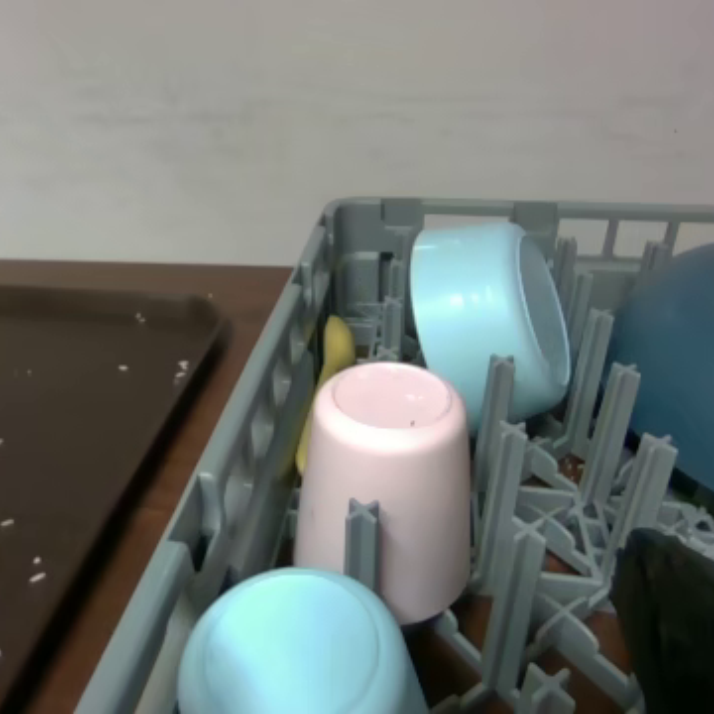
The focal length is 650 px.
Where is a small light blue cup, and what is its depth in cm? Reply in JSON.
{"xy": [296, 619], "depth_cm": 16.1}
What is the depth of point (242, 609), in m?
0.164
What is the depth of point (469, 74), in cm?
52.1
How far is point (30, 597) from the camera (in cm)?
29.9
